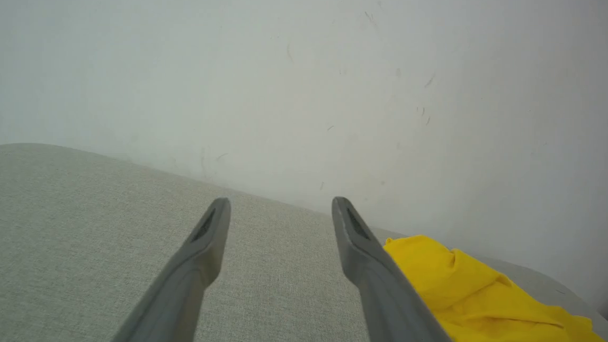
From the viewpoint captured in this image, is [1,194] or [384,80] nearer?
[1,194]

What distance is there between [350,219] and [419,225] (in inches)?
23.89

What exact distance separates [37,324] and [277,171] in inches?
16.99

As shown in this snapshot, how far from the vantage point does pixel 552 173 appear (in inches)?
23.09

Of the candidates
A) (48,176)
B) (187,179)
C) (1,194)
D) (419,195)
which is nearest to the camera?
(1,194)

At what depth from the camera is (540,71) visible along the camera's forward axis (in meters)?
0.491

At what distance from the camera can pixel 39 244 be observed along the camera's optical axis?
0.685 ft

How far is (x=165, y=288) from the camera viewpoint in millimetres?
63

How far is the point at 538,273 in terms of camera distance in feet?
1.695

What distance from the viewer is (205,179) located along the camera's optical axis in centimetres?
56.2

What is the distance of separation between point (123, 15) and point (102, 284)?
453 millimetres

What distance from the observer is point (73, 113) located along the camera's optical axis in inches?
19.24

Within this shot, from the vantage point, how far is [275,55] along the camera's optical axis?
0.463 m

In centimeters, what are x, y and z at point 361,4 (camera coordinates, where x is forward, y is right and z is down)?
(43.4, 9.6, -27.9)

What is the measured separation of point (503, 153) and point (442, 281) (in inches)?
17.18

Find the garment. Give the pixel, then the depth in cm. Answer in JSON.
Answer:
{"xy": [483, 307], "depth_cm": 25.8}

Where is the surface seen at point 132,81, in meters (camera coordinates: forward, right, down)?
(0.469, -0.325, -0.170)

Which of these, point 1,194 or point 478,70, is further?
point 478,70
